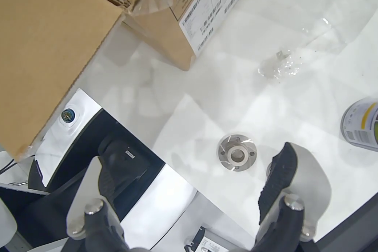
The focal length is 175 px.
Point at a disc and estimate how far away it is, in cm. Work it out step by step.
Pixel: (238, 152)
Endpoints: (216, 153), (256, 153)
Apparent span = 256 − 216 = 40 px
Actual span ≈ 6.0 cm
Depth = focal length × actual span / apparent span = 175 × 6.0 / 40 = 26.2 cm
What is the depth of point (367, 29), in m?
0.20
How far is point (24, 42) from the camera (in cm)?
10.9
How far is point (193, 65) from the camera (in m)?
0.26
